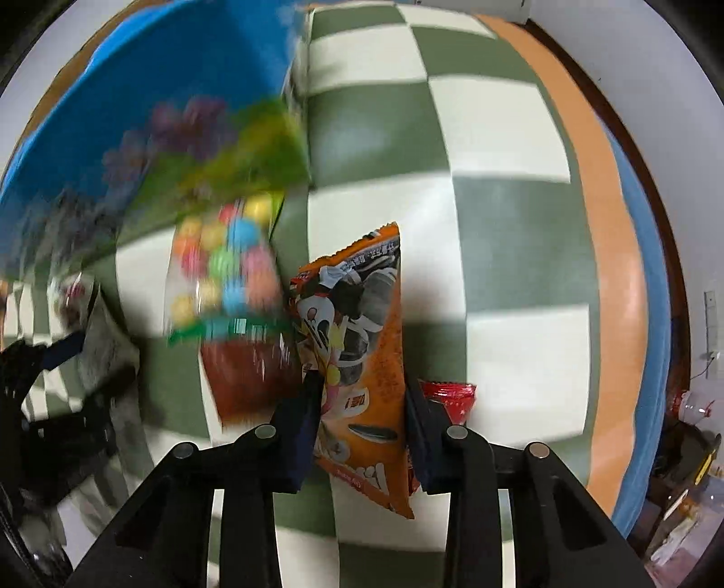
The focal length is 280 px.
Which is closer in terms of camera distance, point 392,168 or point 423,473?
point 423,473

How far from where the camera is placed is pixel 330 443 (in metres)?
0.10

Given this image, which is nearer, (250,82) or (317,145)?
(250,82)

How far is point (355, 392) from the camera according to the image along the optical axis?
95 millimetres

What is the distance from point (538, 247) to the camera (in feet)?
0.39

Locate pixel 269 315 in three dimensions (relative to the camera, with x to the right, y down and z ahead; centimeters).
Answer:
(-4.4, 0.5, 13.1)

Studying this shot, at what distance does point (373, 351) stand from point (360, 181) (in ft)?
0.29

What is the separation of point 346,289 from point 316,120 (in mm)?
110

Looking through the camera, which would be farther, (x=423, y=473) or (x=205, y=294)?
(x=205, y=294)

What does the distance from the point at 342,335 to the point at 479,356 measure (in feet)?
0.23

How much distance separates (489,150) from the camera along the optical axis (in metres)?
0.12

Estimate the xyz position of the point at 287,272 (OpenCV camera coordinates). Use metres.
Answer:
(-0.037, -0.017, 0.138)

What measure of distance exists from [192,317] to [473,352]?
146 mm

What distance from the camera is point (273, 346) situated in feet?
0.44

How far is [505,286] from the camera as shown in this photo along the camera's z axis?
123 millimetres

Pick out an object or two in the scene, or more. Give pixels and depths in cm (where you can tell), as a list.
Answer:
- orange panda snack packet [362, 316]: 9.2 cm
- brown packet [249, 375]: 13.7 cm
- red packet [448, 397]

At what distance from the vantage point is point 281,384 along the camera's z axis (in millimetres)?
136

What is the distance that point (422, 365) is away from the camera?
0.13 metres
